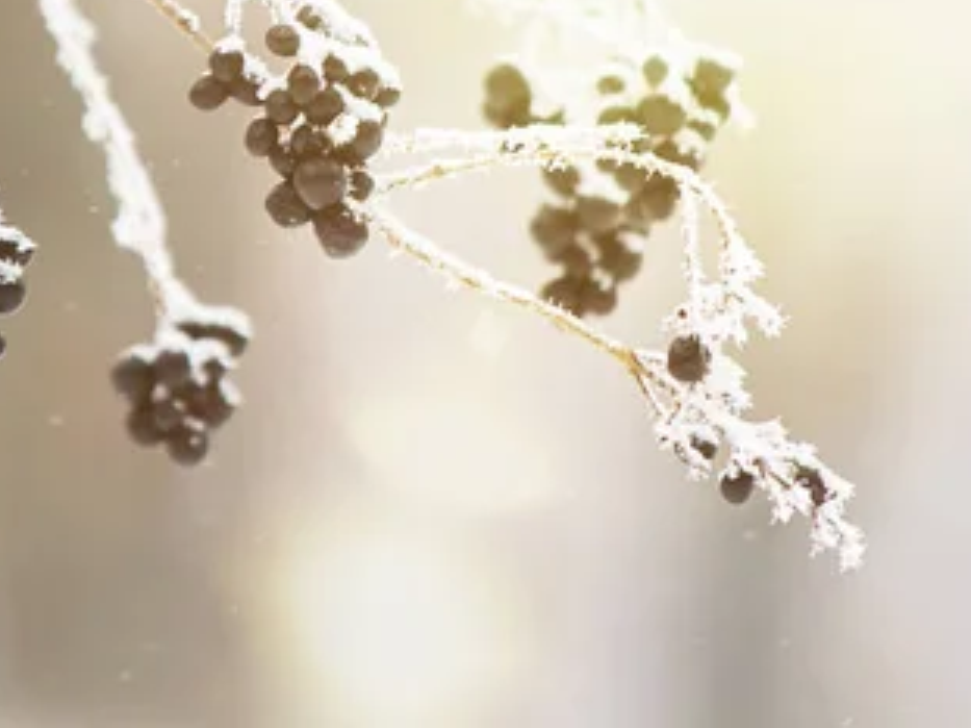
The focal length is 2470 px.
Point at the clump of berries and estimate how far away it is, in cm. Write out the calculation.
Position in the image: (607, 185)
Opposite edges: (547, 301), (669, 60)
Size in the image = √((669 − 547)² + (301 − 60)²) = 270 px
Actual size ≈ 5.4 cm
Distance from the camera = focal length × actual size / size in the image = 2470 × 5.4 / 270 = 49.4 cm
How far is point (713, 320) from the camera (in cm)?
41.1
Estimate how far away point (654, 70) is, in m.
0.477
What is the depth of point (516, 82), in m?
0.514
